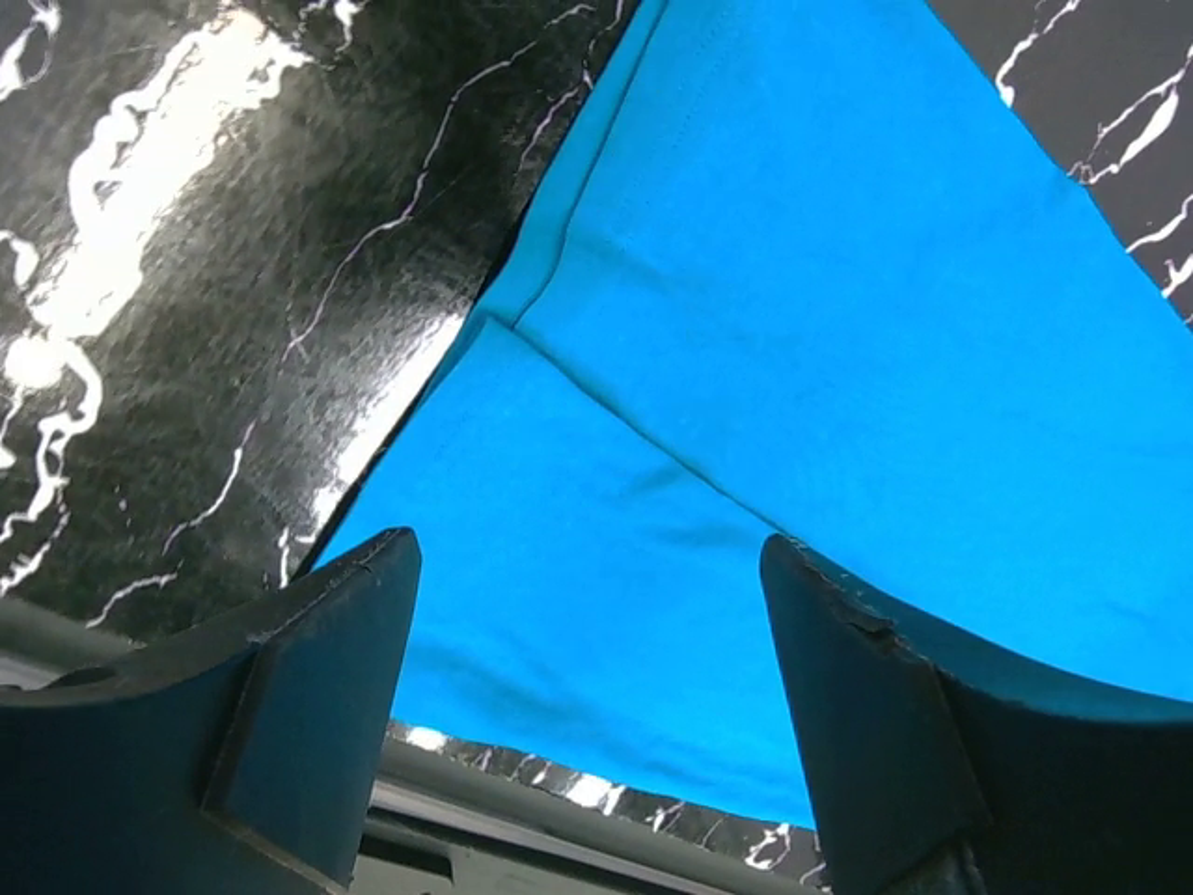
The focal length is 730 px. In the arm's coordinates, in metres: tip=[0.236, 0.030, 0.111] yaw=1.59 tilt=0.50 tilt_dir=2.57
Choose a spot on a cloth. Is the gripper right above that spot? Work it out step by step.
Cloth: at (826, 280)
Where the gripper would land: (504, 384)
Error right in the image ≈ 0.115 m
Error up in the image ≈ 0.028 m
Image right, in the arm's axes = (cos(yaw), sin(yaw)) = (cos(1.59), sin(1.59)) = (-0.019, 1.000)
Image up, in the arm's axes = (-sin(yaw), cos(yaw)) = (-1.000, -0.019)
Move = error right · image right + error up · image up = 0.115 · (-0.019, 1.000) + 0.028 · (-1.000, -0.019) = (-0.030, 0.114) m
Goal = tip + move = (0.236, 0.030) + (-0.030, 0.114) = (0.206, 0.144) m
Length of the move = √((-0.030)² + 0.114²) = 0.118 m
Lined up (within 0.02 m)? 0.118 ≥ 0.02, so no
